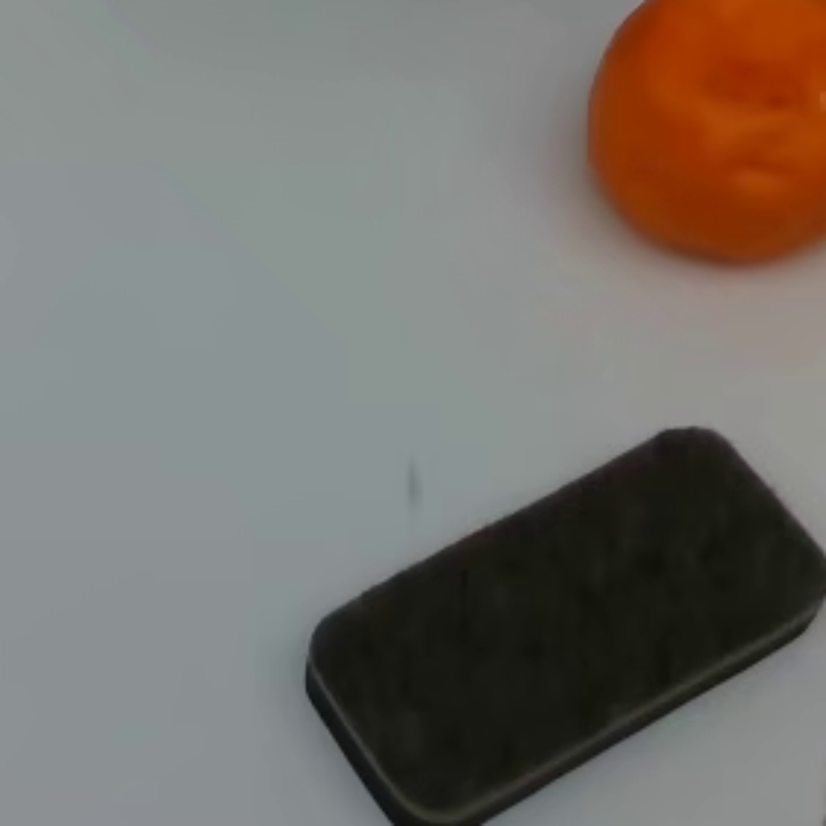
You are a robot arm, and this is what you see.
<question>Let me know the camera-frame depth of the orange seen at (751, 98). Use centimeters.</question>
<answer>42 cm.</answer>
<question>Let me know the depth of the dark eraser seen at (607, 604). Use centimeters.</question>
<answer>38 cm.</answer>
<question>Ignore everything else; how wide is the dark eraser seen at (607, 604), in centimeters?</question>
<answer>5 cm.</answer>
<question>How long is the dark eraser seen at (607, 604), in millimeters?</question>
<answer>112 mm.</answer>
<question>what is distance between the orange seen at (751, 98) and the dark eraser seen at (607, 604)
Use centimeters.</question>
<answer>13 cm.</answer>
